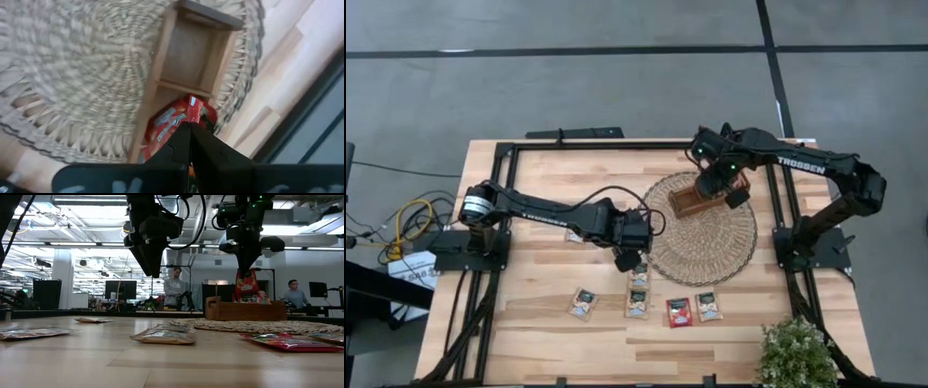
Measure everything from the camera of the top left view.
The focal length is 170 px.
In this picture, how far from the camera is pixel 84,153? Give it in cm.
24.2 centimetres
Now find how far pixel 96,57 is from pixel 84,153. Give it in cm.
13.4 centimetres
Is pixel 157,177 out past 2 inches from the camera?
no
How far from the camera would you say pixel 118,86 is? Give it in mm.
226 millimetres
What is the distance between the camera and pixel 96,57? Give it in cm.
21.2 centimetres
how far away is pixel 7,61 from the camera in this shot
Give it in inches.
7.7 inches
